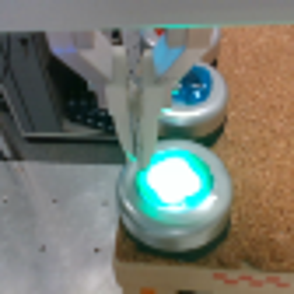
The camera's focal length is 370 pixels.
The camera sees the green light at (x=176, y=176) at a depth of 21.2 centimeters.
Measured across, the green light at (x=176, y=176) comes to 4.2 centimeters.
